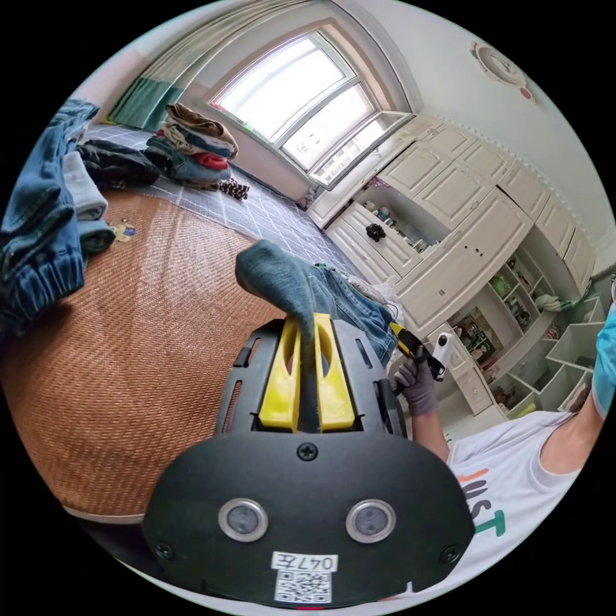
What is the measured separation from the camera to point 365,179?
244.5cm

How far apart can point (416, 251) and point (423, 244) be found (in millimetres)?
259

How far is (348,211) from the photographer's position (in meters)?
2.712

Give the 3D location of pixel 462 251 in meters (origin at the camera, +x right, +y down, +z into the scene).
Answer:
(1.917, -0.778, 1.711)

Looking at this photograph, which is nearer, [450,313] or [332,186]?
[450,313]

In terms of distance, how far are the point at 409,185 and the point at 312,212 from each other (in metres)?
1.782

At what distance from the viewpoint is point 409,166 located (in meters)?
2.066

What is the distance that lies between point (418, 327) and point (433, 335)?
0.719 ft

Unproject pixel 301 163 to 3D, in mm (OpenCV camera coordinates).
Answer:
(-181, -3114, 3002)

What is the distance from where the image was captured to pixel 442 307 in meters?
1.857

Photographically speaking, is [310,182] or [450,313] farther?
[310,182]

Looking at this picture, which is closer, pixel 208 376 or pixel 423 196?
pixel 208 376

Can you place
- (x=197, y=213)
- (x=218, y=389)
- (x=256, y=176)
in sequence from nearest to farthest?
(x=218, y=389) → (x=197, y=213) → (x=256, y=176)

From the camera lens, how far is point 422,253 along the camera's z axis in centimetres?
211.2

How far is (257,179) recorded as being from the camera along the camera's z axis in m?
2.588

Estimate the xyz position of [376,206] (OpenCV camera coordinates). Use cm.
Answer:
(122.3, -193.4, 283.8)

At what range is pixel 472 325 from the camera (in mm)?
2133

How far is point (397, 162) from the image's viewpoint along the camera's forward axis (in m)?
2.164

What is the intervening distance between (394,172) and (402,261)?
159.7 centimetres

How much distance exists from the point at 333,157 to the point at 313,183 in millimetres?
720

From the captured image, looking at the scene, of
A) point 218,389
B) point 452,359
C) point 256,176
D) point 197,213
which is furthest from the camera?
point 256,176

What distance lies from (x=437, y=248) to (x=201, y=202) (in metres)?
2.522

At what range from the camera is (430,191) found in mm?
1923
